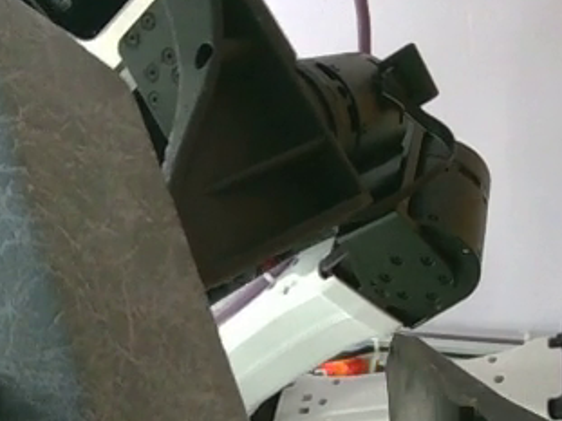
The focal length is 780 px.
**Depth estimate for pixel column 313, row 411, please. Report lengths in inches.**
20.2 inches

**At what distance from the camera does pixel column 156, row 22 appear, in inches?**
10.8 inches

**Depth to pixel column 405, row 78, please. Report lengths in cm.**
35.7 centimetres

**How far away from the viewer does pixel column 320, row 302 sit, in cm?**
40.2 centimetres

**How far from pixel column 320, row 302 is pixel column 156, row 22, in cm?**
18.2 centimetres

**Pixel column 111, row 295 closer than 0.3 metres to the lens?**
yes

